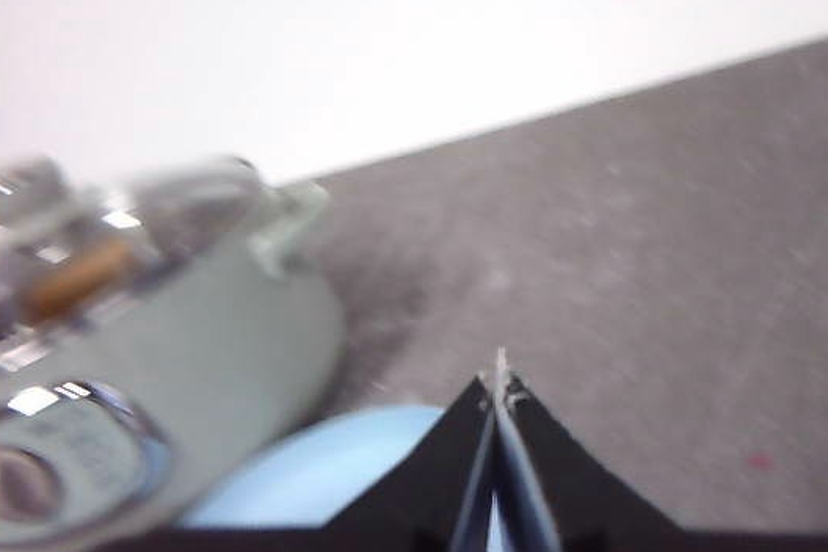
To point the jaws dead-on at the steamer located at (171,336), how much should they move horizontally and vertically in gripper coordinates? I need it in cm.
Left: 15.9 cm, down: 9.1 cm
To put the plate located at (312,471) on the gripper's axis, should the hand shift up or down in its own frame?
Down
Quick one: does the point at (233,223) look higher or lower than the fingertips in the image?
Higher
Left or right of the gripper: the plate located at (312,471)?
Left
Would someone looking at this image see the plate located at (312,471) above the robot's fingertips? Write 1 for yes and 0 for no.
0
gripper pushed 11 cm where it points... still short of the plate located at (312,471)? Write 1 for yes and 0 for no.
1
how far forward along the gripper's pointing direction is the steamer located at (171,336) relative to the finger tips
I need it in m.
Roughly 0.195 m
